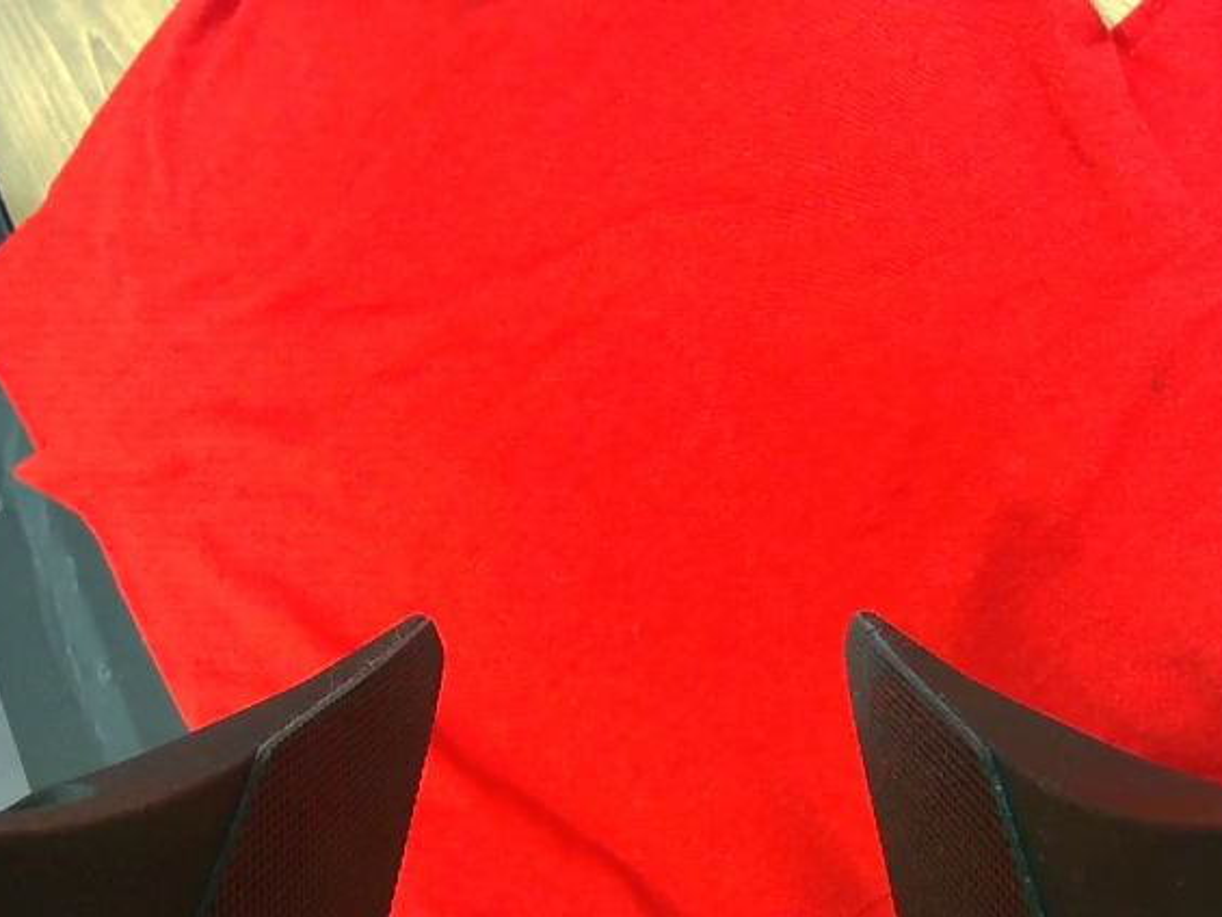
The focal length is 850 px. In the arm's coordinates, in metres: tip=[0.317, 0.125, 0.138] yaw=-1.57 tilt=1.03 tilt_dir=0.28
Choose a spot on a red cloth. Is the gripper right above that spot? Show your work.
Red cloth: at (630, 340)
Going straight down, the gripper lands at: (818, 622)
Offset right in the image ≈ -0.063 m
Offset up in the image ≈ 0.097 m
Image right, in the arm's axes = (cos(yaw), sin(yaw)) = (cos(-1.57), sin(-1.57)) = (0.001, -1.000)
Image up, in the arm's axes = (-sin(yaw), cos(yaw)) = (1.000, 0.001)
Move = offset right × image right + offset up × image up = -0.063 × (0.001, -1.000) + 0.097 × (1.000, 0.001) = (0.097, 0.063) m
Goal = tip + move = (0.317, 0.125) + (0.097, 0.063) = (0.414, 0.188) m
Length of the move = √(0.097² + 0.063²) = 0.116 m
Lined up (within 0.02 m)? 0.116 ≥ 0.02, so no
